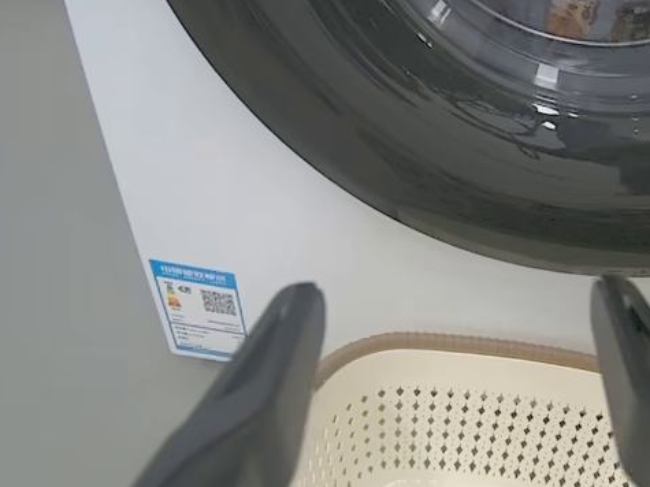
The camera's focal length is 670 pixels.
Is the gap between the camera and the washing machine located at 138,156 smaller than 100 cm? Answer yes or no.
Yes
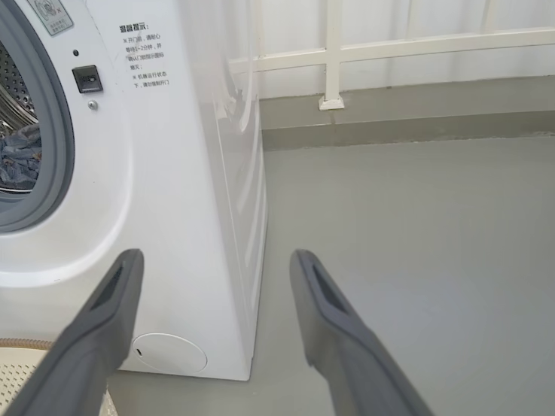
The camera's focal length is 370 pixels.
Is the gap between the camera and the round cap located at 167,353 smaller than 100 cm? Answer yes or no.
Yes
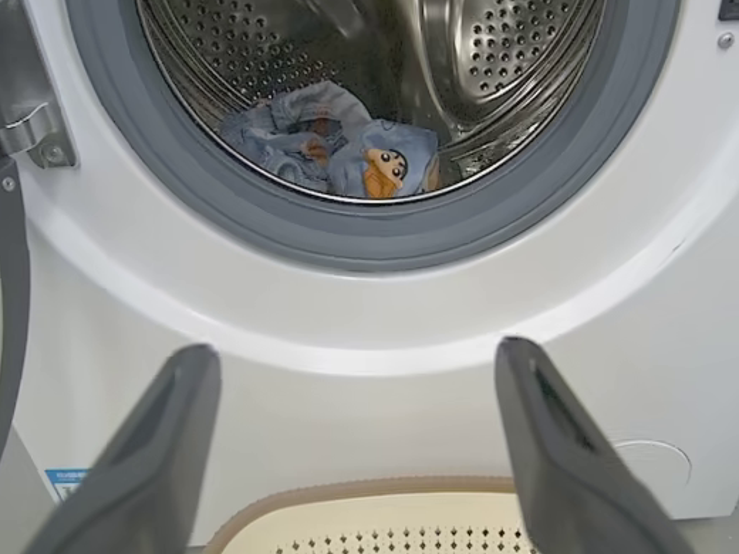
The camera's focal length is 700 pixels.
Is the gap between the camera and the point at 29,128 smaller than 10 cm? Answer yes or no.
No
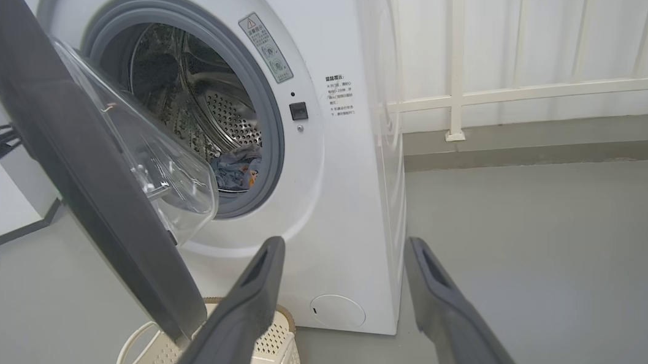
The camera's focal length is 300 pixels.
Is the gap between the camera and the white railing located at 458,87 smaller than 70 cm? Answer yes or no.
No
